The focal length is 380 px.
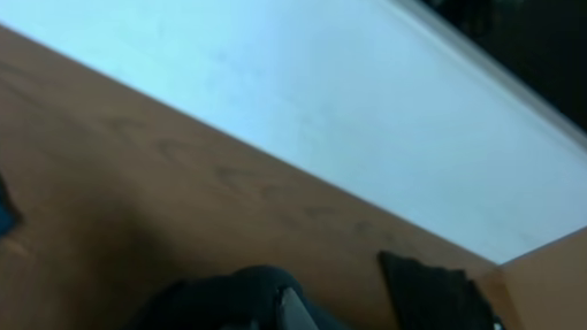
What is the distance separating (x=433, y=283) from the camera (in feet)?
2.67

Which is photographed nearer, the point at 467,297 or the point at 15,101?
the point at 15,101

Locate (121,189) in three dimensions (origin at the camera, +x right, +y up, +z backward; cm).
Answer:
(-25.1, -3.5, -52.7)

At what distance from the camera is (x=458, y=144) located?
2.532 feet

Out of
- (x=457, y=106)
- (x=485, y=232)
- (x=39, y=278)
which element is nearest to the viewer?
(x=39, y=278)

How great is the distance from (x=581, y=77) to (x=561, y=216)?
33.0 cm

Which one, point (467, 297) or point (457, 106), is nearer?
point (457, 106)

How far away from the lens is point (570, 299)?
0.92m

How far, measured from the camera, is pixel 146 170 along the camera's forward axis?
57.0cm

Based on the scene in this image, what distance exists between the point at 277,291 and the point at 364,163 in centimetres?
72.9

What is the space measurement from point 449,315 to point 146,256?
0.62 m

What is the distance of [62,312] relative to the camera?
39.5cm

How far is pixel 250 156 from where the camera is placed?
0.73m

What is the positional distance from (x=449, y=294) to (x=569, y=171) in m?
0.37

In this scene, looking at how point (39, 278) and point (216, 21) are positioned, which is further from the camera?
point (216, 21)

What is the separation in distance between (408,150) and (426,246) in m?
0.29

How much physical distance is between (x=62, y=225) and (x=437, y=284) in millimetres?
732

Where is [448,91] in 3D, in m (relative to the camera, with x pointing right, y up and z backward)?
(0.272, 0.130, -0.682)

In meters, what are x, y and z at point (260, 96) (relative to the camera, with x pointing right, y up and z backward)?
(-0.060, 0.124, -0.674)

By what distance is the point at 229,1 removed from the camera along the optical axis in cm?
55.6

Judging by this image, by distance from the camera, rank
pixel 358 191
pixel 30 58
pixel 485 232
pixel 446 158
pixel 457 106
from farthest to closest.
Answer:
pixel 485 232 → pixel 358 191 → pixel 446 158 → pixel 457 106 → pixel 30 58

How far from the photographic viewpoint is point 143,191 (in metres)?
0.55

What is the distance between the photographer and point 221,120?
708 millimetres
